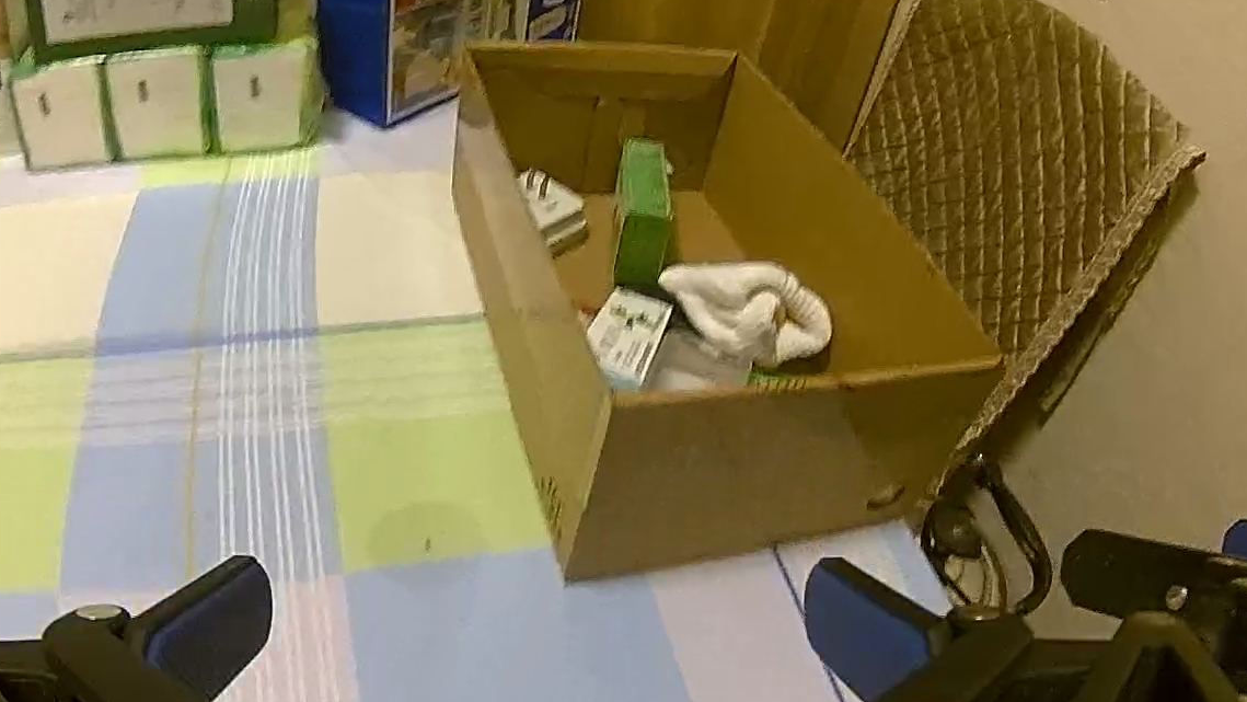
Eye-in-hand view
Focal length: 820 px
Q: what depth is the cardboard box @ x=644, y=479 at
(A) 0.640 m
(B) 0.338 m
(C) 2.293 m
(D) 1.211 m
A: (B) 0.338 m
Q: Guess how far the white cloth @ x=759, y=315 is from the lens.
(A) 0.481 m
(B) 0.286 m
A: (A) 0.481 m
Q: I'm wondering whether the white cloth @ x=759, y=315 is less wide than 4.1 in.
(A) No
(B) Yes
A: (B) Yes
